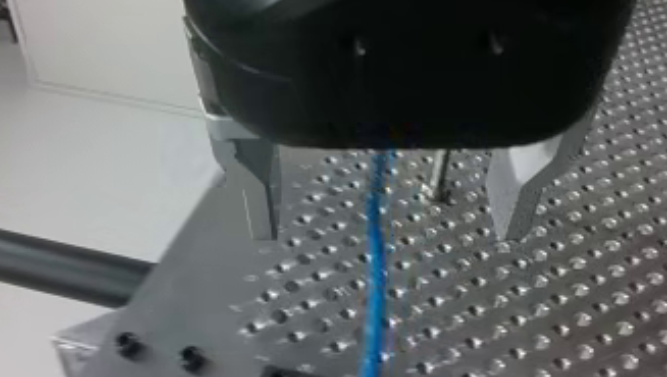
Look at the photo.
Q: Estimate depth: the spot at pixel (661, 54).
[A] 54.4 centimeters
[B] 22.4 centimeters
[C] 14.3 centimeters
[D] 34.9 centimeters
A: A
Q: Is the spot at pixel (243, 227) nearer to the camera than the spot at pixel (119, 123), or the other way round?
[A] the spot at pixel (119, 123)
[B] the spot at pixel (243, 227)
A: B
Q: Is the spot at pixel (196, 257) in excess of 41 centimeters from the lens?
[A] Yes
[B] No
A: B
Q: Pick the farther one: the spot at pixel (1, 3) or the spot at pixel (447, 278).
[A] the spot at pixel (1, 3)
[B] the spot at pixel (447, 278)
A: A
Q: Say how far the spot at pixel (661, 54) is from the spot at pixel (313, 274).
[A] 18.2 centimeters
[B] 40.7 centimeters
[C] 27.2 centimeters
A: B
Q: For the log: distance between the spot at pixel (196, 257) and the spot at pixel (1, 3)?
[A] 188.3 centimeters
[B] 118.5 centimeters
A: A
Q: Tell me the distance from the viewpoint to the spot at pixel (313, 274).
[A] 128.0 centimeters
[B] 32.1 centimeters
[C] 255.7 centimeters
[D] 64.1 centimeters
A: B
